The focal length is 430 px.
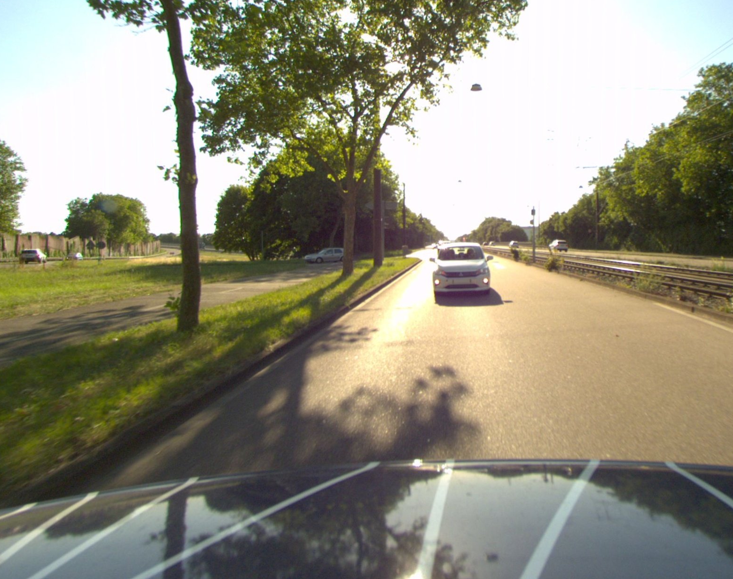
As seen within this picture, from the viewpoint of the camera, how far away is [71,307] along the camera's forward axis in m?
13.1

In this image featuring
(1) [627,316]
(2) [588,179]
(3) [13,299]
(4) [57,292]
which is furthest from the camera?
(2) [588,179]

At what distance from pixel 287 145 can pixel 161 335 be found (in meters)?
12.2

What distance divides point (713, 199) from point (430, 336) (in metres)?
42.5

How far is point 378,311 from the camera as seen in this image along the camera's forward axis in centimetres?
1069

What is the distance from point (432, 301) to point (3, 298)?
13.3 meters

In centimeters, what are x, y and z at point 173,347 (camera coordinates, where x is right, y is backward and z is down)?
(-268, -704, 79)

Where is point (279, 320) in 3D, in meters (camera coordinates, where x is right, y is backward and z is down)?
(-1.53, -8.78, 0.56)

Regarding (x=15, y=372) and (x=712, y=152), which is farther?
(x=712, y=152)

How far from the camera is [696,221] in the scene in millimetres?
38756

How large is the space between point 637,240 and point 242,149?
176 ft

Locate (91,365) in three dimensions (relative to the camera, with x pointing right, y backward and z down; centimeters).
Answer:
(-362, -690, 98)

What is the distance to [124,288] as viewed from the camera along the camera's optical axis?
1834 centimetres

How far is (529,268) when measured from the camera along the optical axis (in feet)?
71.5

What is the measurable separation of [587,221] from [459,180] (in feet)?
123

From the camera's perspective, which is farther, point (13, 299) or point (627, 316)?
point (13, 299)

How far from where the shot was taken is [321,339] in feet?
26.4

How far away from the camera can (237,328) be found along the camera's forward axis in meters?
8.17

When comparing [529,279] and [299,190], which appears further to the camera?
[299,190]

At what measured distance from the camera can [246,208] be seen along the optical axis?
6470 cm

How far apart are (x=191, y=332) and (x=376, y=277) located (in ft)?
34.3

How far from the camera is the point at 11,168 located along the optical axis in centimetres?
6852

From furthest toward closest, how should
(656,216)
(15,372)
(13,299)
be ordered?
(656,216) → (13,299) → (15,372)
